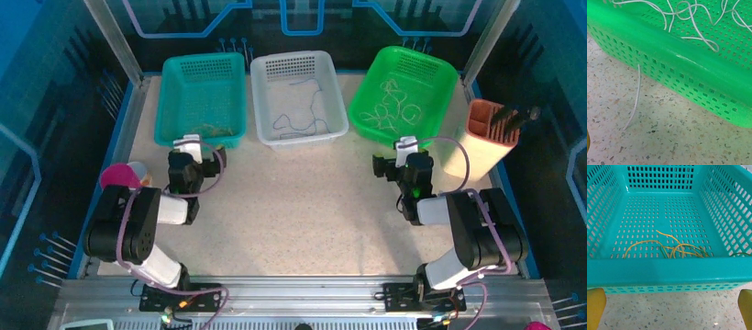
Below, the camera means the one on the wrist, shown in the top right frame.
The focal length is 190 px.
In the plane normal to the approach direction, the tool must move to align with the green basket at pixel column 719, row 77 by 0.02 m right and 0.03 m up.
